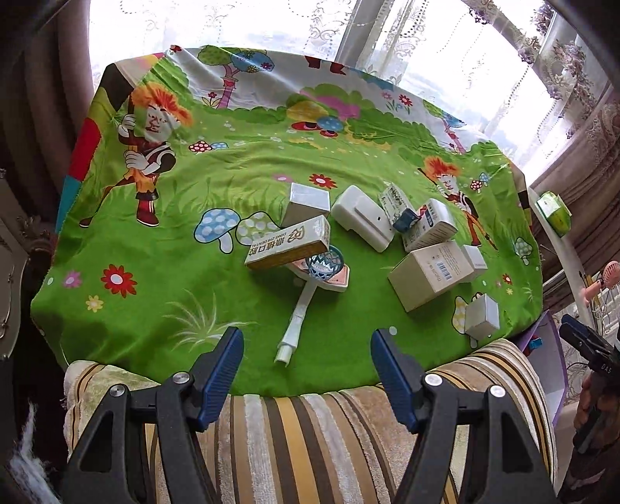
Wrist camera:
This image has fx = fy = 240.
> Say the depth of the spot at pixel (461, 429).
12.2 centimeters
> How far is the spot at pixel (190, 408) away from the spot at pixel (319, 344)?
15.1 centimeters
> Length of the straight line joining the spot at pixel (441, 270) and the spot at pixel (501, 223)?
34.9 centimeters
> how far away is the spot at pixel (319, 344) from the camera in this shot
20.5 centimeters
